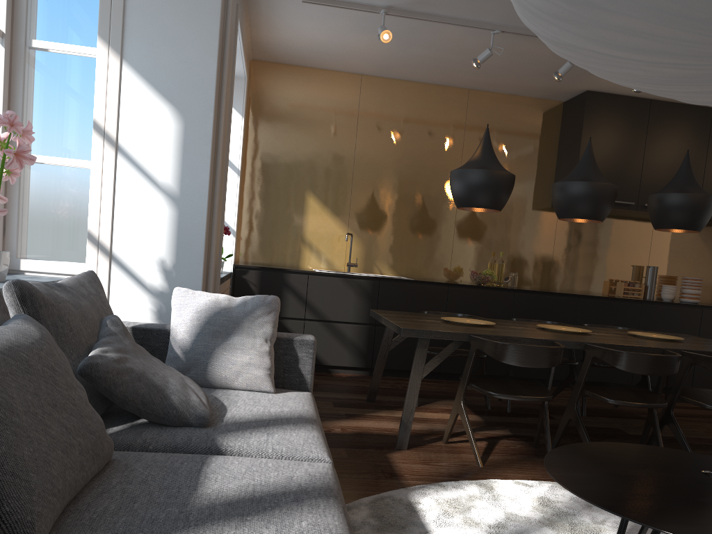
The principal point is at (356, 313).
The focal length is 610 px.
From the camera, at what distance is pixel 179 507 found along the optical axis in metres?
1.38

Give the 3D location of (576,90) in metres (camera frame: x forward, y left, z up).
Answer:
(5.78, -2.07, 2.10)

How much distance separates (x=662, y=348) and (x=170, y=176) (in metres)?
2.90

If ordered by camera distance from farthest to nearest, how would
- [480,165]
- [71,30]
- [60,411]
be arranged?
[71,30]
[480,165]
[60,411]

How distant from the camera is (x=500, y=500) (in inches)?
108

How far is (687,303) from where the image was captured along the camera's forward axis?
19.5 feet

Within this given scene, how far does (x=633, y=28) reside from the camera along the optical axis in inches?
42.0

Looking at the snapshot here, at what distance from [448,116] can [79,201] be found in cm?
1697

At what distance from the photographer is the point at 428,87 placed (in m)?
6.00

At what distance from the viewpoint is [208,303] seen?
105 inches

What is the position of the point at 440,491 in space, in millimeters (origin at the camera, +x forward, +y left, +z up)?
(2814, -387, -815)

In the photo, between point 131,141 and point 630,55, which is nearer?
point 630,55

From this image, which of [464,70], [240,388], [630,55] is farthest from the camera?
[464,70]

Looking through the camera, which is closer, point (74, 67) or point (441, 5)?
point (441, 5)

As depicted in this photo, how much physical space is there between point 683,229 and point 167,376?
346 cm

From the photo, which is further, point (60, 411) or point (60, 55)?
point (60, 55)

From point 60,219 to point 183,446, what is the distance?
67.0 ft

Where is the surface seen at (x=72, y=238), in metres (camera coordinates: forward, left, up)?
(19.85, 9.15, 2.40)

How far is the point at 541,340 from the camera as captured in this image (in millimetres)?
3479

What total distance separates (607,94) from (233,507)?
18.6 ft

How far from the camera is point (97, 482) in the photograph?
1.48m

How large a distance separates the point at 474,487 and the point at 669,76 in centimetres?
211

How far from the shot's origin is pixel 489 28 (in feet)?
14.5
